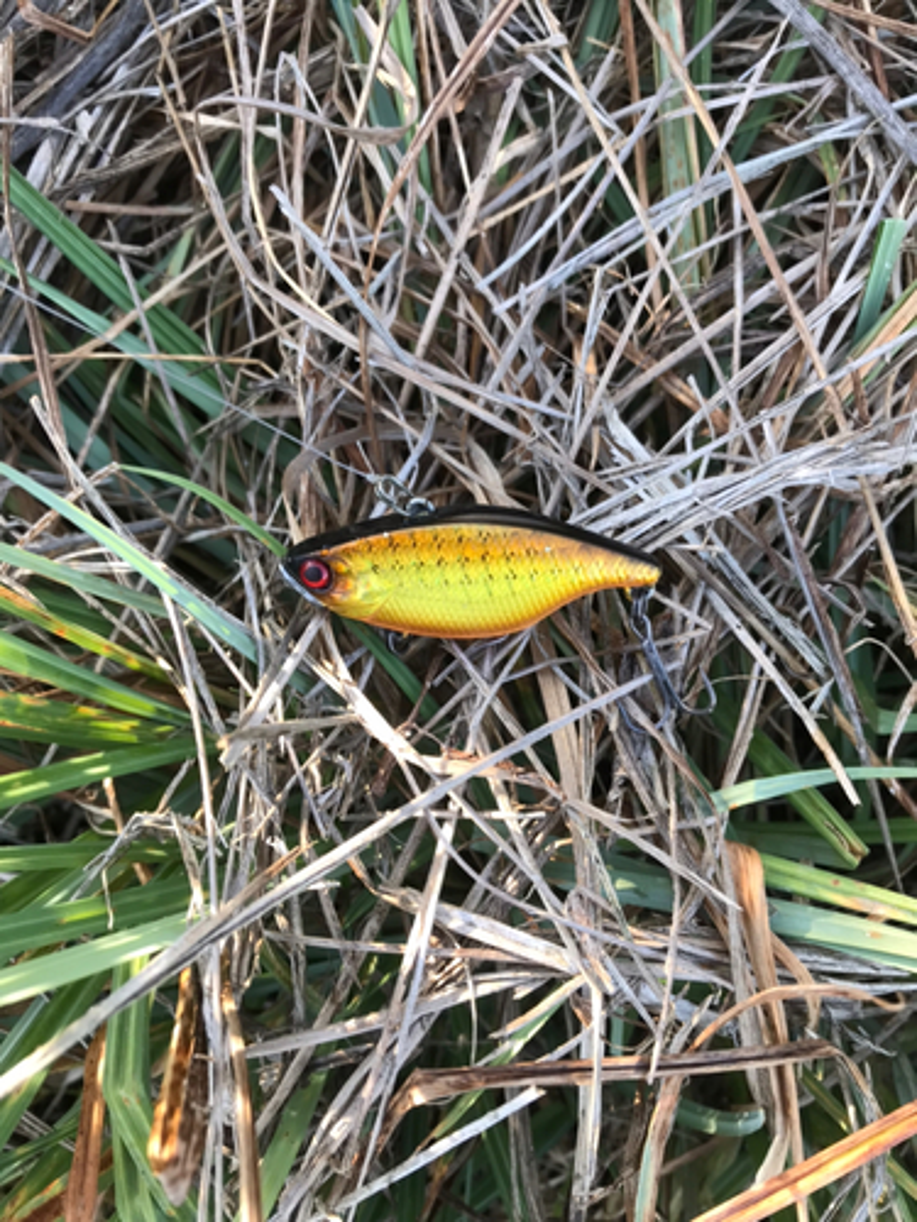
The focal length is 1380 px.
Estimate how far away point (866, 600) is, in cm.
28.0
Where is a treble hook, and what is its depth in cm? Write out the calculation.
Position in the image: (659, 663)
Endpoints: (632, 595), (690, 714)
Apparent span = √((690 - 632)² + (714 - 595)²) = 132 px
Real span ≈ 2.5 cm
Depth = focal length · real span / apparent span = 1380 · 2.5 / 132 = 26.1 cm
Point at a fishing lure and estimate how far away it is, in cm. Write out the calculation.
Position in the image: (468, 575)
Endpoints: (287, 560), (654, 585)
Apparent span = √((654 - 287)² + (585 - 560)²) = 368 px
Real span ≈ 6.5 cm
Depth = focal length · real span / apparent span = 1380 · 6.5 / 368 = 24.4 cm
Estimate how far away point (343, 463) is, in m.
0.28
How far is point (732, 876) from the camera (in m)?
0.26
